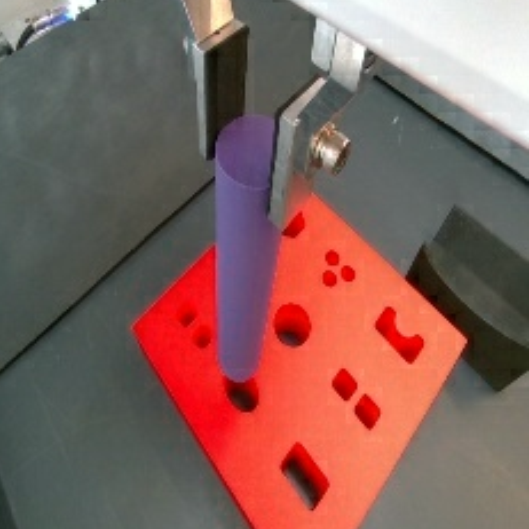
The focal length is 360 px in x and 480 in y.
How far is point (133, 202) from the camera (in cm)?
44.6
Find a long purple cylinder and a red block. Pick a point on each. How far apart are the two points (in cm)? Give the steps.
Long purple cylinder: pixel (246, 239), depth ≈ 16.5 cm
Red block: pixel (356, 358), depth ≈ 33.2 cm
Gap in the image plane ≈ 13.7 cm
Depth gap = 33.2 − 16.5 = 16.7 cm
Total distance = √(gap in the image plane² + depth gap²) = √(13.7² + 16.7²) = 21.6 cm
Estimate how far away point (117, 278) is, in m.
0.438
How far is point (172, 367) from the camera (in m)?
0.335
